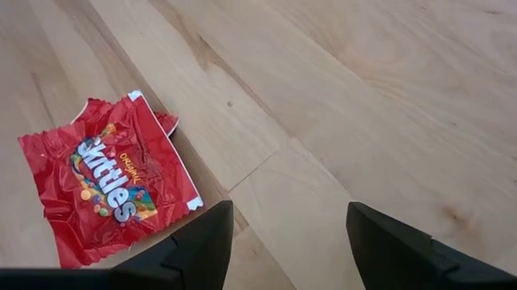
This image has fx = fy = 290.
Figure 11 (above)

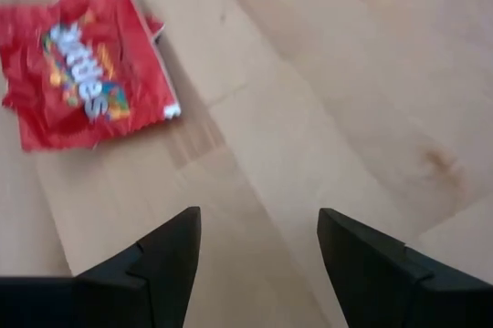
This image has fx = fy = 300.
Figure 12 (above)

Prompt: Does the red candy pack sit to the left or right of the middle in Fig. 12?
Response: left

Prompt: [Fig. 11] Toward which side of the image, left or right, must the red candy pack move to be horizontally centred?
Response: right

